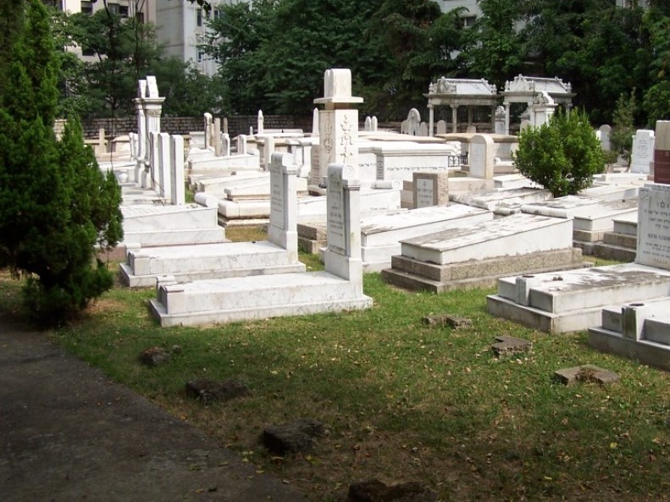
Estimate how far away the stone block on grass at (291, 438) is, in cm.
534.0
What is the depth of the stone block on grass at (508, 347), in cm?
750.4
